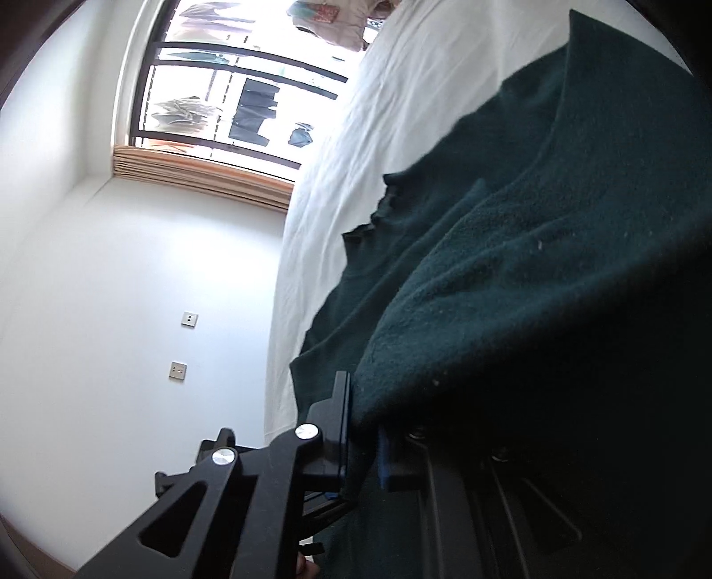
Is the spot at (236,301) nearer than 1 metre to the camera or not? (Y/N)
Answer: N
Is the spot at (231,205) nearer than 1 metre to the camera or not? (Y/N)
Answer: N
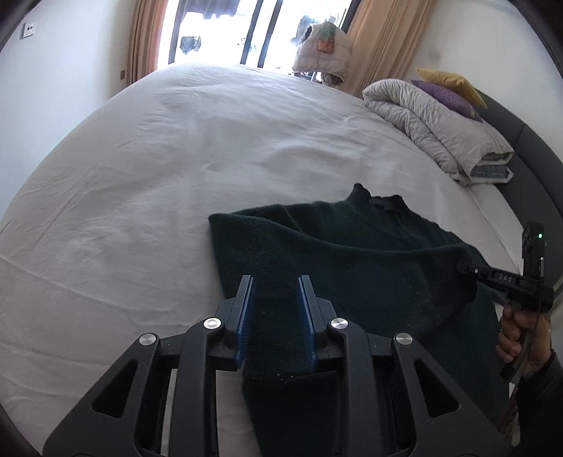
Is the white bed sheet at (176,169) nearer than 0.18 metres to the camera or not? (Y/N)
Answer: N
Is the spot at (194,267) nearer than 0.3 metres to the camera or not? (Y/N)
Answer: Y
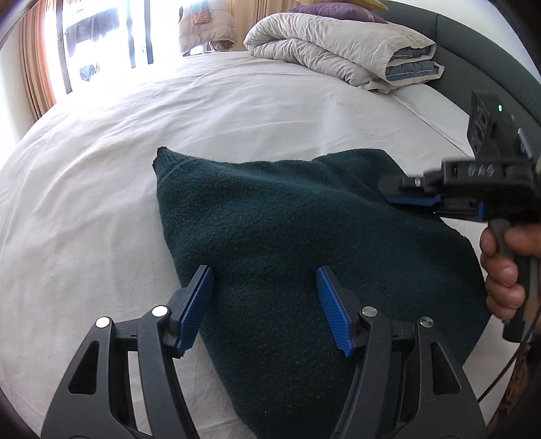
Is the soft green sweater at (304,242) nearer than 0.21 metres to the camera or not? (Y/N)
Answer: Y
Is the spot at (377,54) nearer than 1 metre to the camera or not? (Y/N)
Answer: Y
